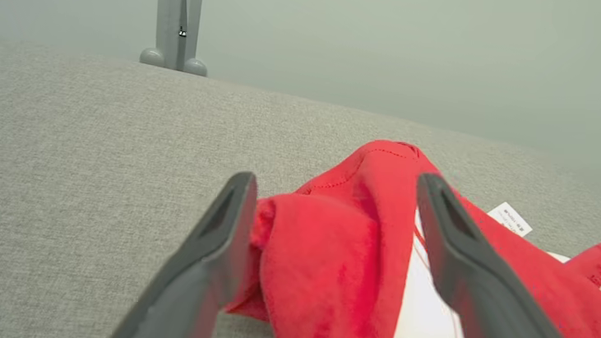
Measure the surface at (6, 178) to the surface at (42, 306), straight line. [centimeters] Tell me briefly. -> Roughly 9 cm.
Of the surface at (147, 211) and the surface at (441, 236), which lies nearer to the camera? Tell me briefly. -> the surface at (441, 236)
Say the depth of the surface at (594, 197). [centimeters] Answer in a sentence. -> That's 39 cm.
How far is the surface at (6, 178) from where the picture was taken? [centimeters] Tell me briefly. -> 22 cm, roughly.
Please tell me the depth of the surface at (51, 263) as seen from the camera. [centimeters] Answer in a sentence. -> It's 19 cm away.
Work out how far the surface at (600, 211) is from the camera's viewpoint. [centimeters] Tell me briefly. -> Estimated at 36 cm.
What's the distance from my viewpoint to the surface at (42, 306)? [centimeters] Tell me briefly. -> Somewhere near 17 cm.
